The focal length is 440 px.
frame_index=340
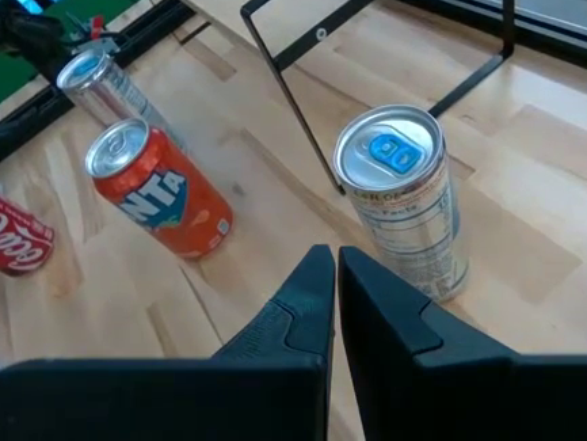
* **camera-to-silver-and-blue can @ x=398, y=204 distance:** 0.198 metres
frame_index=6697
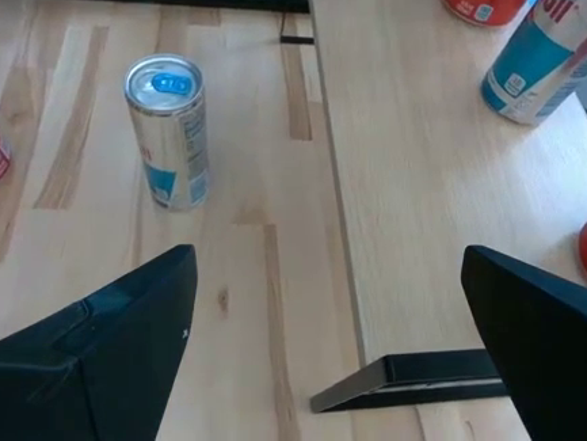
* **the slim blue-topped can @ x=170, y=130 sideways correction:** 0.100 metres left
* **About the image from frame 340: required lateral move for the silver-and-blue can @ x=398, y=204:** right
